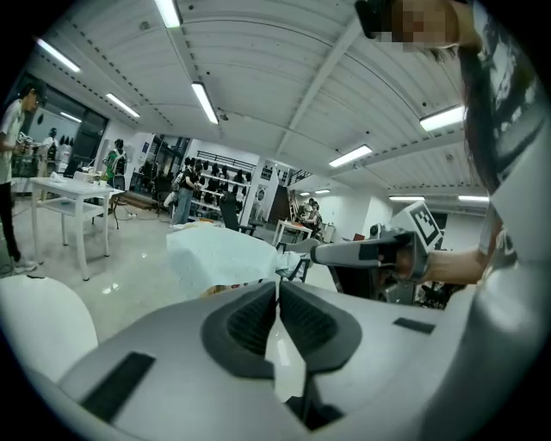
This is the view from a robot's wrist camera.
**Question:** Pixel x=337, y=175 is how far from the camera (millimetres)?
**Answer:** 3938 millimetres.

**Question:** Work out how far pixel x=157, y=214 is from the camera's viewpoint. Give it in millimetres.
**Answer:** Approximately 3027 millimetres.

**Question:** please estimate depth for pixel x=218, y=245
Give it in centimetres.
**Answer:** Looks like 68.5 centimetres.

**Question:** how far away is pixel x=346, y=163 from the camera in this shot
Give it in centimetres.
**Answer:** It's about 343.6 centimetres away.

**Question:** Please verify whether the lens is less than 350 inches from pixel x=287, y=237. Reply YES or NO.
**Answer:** YES

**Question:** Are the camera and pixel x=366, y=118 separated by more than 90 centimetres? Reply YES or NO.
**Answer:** YES

